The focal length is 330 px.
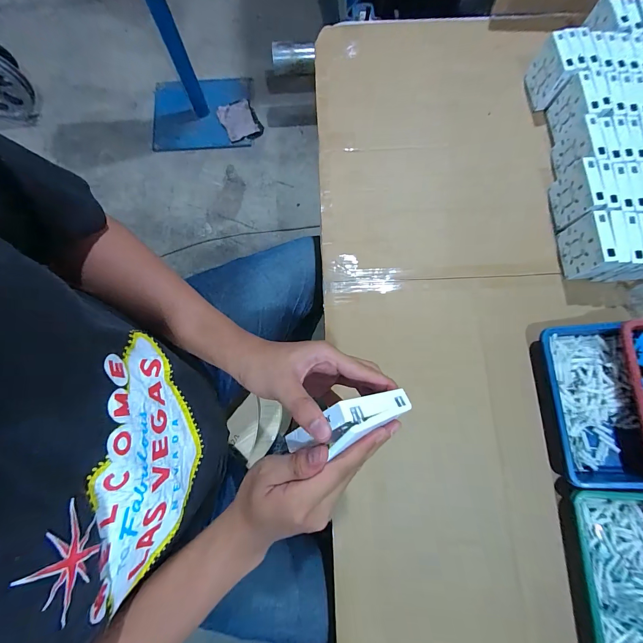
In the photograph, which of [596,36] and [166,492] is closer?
[166,492]

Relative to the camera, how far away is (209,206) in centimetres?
142.6

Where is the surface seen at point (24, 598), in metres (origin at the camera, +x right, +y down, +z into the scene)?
(-0.158, 0.148, 0.173)

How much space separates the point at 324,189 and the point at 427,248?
220 mm

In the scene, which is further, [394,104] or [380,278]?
[394,104]

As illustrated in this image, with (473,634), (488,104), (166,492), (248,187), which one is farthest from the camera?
(248,187)

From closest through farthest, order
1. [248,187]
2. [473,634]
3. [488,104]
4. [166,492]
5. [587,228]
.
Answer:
[166,492], [473,634], [587,228], [488,104], [248,187]

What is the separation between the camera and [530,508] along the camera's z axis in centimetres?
47.1

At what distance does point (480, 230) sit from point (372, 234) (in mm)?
200

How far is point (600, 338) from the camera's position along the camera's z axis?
51.7 cm

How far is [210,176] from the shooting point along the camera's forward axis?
147.9 cm

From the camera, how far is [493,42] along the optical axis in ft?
2.230

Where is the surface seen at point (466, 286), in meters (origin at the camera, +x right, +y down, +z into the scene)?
(0.253, -0.062, 0.570)

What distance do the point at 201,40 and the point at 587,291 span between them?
2223mm

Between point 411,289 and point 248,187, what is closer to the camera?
point 411,289

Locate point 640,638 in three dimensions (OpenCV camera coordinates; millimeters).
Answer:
(420, 417, 429)

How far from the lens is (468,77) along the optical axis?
66.1cm

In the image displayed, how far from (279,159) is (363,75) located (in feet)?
2.910

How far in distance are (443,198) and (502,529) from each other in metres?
0.557

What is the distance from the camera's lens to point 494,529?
0.476m

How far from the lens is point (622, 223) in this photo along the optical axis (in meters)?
0.498

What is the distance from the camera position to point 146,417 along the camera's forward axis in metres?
0.276

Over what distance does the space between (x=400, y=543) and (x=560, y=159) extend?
71.3 centimetres
